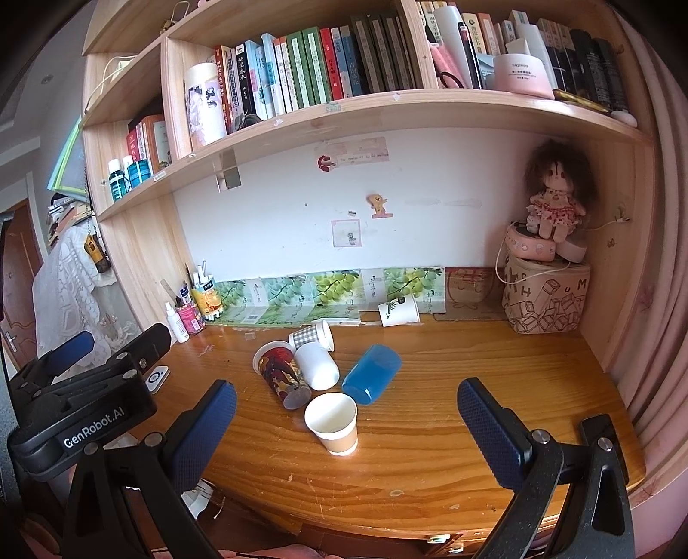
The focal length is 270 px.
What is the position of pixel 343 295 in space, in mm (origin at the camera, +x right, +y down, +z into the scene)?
(-12, -22, 736)

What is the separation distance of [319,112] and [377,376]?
39.8 cm

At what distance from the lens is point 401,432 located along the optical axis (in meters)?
0.38

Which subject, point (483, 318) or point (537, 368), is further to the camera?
point (483, 318)

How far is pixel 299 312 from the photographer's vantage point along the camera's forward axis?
0.75m

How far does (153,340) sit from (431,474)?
36.2cm

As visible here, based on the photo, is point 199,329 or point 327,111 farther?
point 199,329

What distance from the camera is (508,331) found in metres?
0.53

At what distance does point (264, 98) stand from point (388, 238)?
42.6 centimetres

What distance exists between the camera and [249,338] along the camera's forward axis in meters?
0.67

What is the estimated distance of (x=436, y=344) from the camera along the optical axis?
543 millimetres

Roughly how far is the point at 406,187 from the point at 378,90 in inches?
9.98

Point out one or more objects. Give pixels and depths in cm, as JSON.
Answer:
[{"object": "brown paper cup", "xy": [332, 423], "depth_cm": 36.0}, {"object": "red patterned cup", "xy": [282, 373], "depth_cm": 44.5}, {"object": "blue cup", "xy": [373, 379], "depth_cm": 42.6}, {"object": "white printed cup", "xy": [398, 310], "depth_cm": 59.1}, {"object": "checked cup", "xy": [310, 336], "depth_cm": 54.6}, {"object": "doll", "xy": [555, 205], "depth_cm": 38.6}]

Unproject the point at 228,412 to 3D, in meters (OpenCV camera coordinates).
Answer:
(-0.052, 0.048, 0.101)

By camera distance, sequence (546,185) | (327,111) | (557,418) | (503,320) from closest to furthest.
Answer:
(327,111) → (557,418) → (546,185) → (503,320)

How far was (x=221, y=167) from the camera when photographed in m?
0.52

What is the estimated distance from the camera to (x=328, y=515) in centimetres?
27.0

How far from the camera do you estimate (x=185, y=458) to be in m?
0.07
